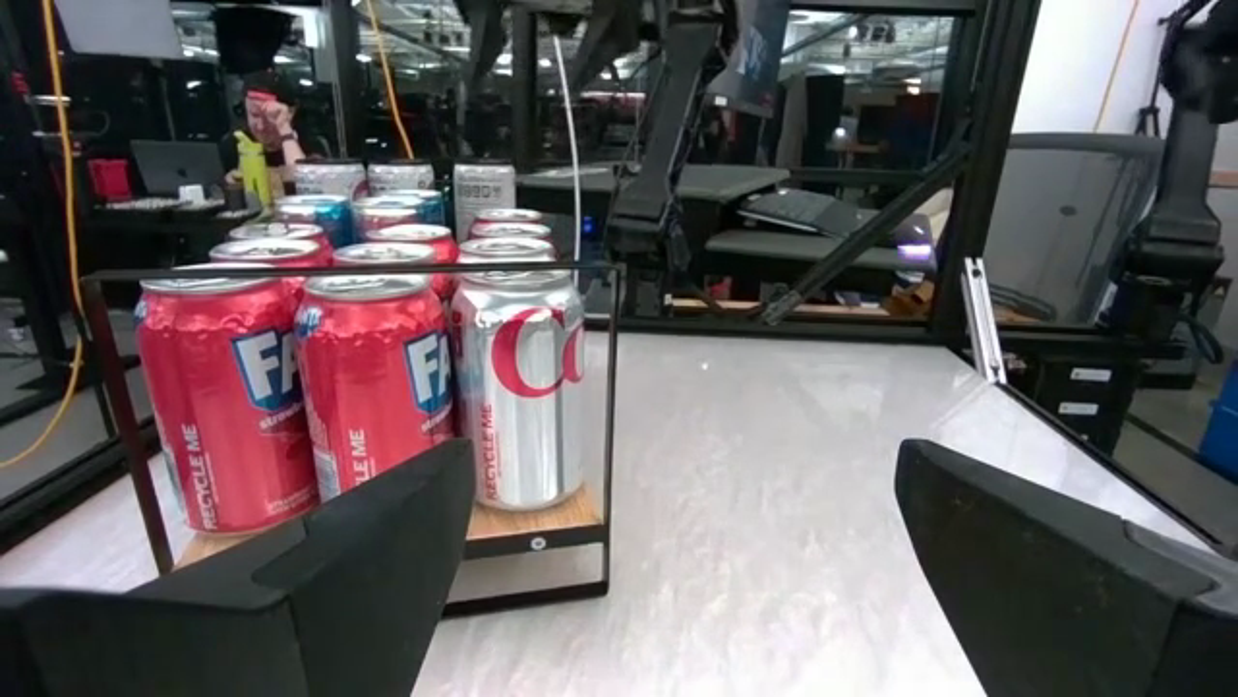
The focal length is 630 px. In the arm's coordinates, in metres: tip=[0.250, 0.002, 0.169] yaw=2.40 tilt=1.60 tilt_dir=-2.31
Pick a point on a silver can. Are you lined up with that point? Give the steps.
Silver can: at (517, 310)
Going straight down, the gripper lands: below the image
Gap right in the image ≈ -0.057 m
Gap up in the image ≈ 0.175 m
Image right, in the arm's axes = (cos(yaw), sin(yaw)) = (cos(2.40), sin(2.40)) = (-0.737, 0.675)
Image up, in the arm's axes = (-sin(yaw), cos(yaw)) = (-0.675, -0.737)
Move = gap right × image right + gap up × image up = -0.057 × (-0.737, 0.675) + 0.175 × (-0.675, -0.737) = (-0.076, -0.167) m
Goal = tip + move = (0.250, 0.002) + (-0.076, -0.167) = (0.174, -0.165) m
Length of the move = √((-0.076)² + (-0.167)²) = 0.183 m
Lined up (within 0.02 m)? 0.183 ≥ 0.02, so no
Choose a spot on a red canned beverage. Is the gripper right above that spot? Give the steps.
Red canned beverage: at (372, 320)
Going straight down, the gripper lands: below the image
Gap right in the image ≈ -0.114 m
Gap up in the image ≈ 0.152 m
Image right, in the arm's axes = (cos(yaw), sin(yaw)) = (cos(2.40), sin(2.40)) = (-0.737, 0.675)
Image up, in the arm's axes = (-sin(yaw), cos(yaw)) = (-0.675, -0.737)
Move = gap right × image right + gap up × image up = -0.114 × (-0.737, 0.675) + 0.152 × (-0.675, -0.737) = (-0.019, -0.189) m
Goal = tip + move = (0.250, 0.002) + (-0.019, -0.189) = (0.231, -0.187) m
Length of the move = √((-0.019)² + (-0.189)²) = 0.190 m
Lined up (within 0.02 m)? 0.190 ≥ 0.02, so no
